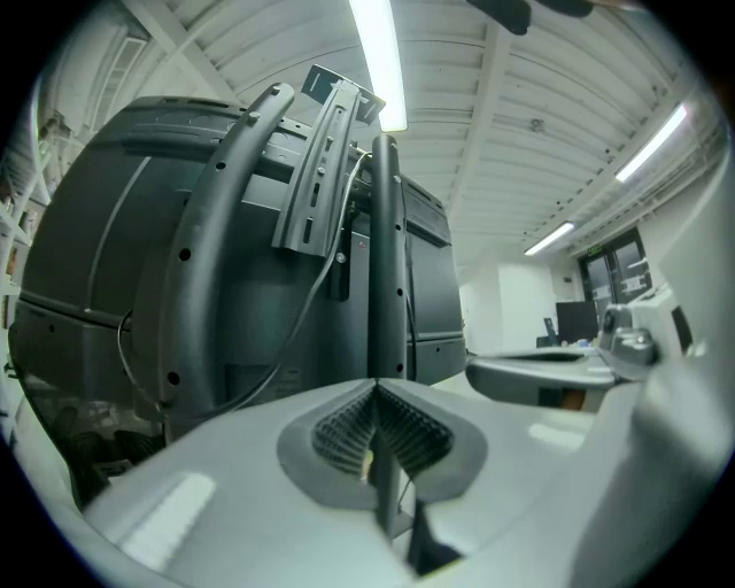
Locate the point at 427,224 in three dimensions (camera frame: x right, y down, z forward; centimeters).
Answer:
(13.0, -15.8, 36.5)

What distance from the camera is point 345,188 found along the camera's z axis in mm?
248

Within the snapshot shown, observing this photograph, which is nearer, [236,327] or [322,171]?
[236,327]

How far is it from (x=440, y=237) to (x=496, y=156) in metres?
2.066

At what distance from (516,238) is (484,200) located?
5.315 feet

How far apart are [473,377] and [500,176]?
2.604 meters

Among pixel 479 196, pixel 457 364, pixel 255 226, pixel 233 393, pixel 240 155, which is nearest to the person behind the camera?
pixel 240 155

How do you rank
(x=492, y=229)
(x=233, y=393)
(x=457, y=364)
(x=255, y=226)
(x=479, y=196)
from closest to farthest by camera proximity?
(x=233, y=393), (x=255, y=226), (x=457, y=364), (x=479, y=196), (x=492, y=229)

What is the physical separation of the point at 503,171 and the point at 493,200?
0.558 meters

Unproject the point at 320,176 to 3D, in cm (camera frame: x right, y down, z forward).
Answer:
(-7.3, -17.4, 22.2)

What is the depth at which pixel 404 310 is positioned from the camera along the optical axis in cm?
21.1

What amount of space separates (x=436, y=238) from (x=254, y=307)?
38.7cm

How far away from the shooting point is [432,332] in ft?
1.389

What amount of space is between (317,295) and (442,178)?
2344 millimetres

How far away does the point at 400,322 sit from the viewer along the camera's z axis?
0.205 meters

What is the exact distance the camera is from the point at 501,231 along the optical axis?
107.33 inches

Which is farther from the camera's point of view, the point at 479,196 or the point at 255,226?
the point at 479,196

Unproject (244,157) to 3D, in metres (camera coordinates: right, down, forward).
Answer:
(-0.133, -0.144, 0.130)

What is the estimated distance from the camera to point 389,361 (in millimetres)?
192

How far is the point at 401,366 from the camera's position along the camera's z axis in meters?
0.197

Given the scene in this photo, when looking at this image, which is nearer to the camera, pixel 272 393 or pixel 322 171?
pixel 272 393

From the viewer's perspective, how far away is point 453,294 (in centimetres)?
53.0

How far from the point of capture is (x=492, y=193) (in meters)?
1.895
